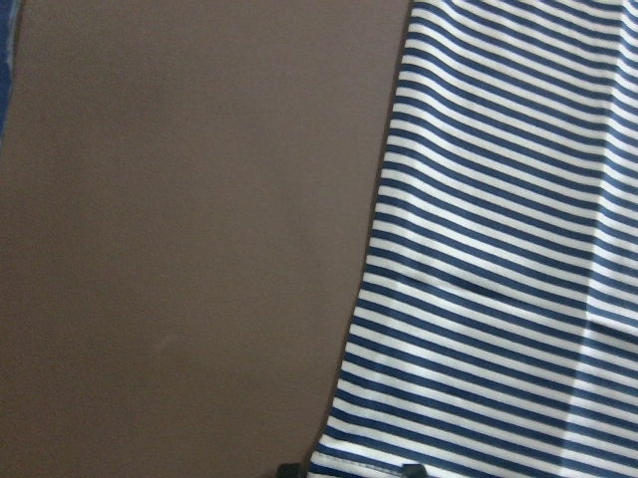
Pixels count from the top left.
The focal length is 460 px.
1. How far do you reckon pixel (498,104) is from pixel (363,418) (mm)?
129 millimeters
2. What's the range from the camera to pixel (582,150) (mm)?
181 millimeters
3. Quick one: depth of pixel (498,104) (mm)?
180 millimeters
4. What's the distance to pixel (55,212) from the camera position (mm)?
156 millimeters
